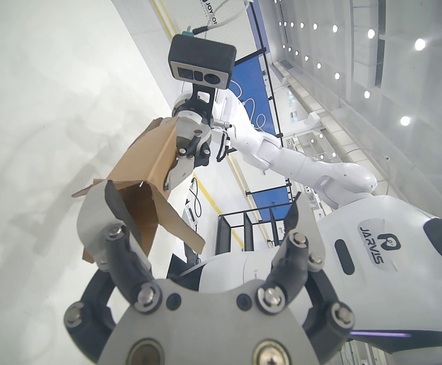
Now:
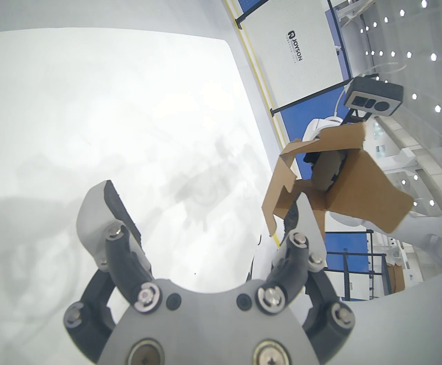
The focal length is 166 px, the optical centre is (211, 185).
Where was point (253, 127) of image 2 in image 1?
[159, 98]
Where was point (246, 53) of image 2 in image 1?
[160, 14]
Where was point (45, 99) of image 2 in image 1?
out of view
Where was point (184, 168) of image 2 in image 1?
[49, 155]
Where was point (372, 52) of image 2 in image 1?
[284, 23]
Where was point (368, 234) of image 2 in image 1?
[288, 187]
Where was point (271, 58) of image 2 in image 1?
[187, 22]
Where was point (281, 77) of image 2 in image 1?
hidden
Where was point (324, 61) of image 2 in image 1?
[240, 28]
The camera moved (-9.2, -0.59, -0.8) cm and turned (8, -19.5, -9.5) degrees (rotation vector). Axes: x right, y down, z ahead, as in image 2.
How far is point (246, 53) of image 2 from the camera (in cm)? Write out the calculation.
Same point in image 1: (160, 14)
Lens distortion: too large to triangulate
Depth ~ 246.7 cm
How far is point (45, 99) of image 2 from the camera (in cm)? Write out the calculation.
Same point in image 1: out of view, so can't triangulate
Depth ~ 16.2 cm
